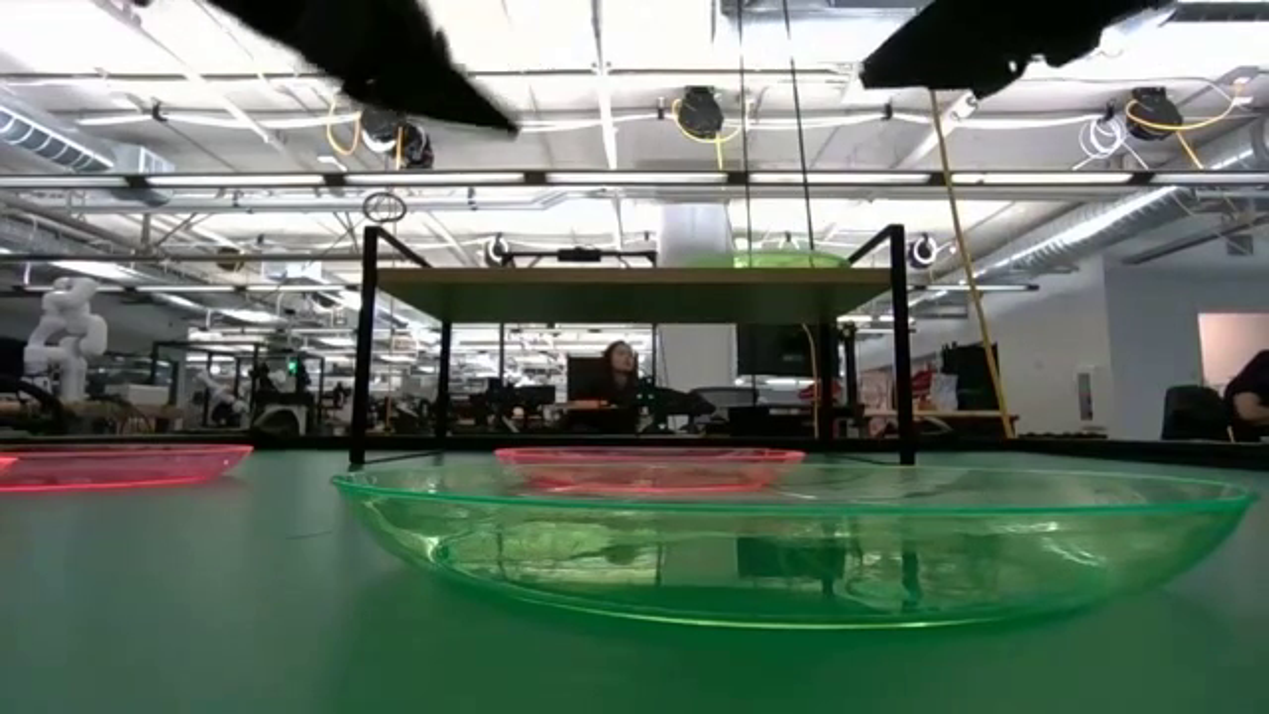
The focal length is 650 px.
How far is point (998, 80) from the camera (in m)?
0.33
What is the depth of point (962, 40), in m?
0.28
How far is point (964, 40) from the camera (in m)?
0.28
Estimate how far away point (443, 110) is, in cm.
35.1
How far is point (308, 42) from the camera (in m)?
0.28
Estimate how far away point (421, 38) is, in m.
0.34
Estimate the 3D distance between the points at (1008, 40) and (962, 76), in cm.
4.5
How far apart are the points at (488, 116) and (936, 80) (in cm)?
23.4
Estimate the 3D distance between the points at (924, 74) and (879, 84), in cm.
2.2
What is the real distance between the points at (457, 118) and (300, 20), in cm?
9.2
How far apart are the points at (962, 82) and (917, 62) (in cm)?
5.5
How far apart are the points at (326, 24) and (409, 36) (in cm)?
6.2
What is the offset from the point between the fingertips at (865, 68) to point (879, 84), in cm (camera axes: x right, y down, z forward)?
1.0, 0.4, 1.0
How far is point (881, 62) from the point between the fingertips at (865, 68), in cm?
1.6
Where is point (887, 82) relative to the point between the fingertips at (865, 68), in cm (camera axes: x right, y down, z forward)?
1.4, 0.3, 0.9
